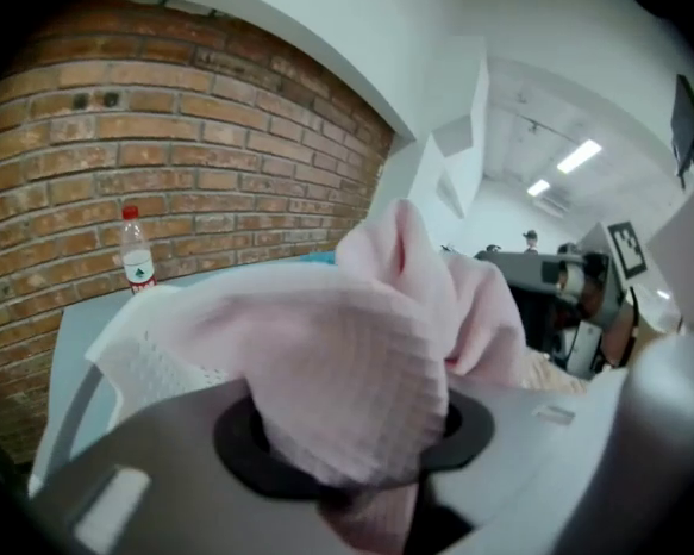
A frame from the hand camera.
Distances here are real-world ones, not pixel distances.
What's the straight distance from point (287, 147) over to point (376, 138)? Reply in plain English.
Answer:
Measured point to point, point (287, 147) and point (376, 138) are 19.0 inches apart.
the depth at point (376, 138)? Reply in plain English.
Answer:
Point (376, 138) lies at roughly 28.2 inches from the camera.
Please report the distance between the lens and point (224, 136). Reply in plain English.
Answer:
The range from the camera to point (224, 136) is 12.7 inches.
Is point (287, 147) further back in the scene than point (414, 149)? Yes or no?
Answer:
no
